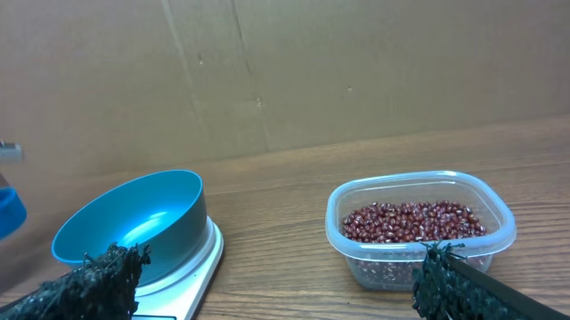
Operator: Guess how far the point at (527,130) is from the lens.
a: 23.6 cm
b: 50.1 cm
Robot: b
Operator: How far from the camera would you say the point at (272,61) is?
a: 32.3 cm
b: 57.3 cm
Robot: b
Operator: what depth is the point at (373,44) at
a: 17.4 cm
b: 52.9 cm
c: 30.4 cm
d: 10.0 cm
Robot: b
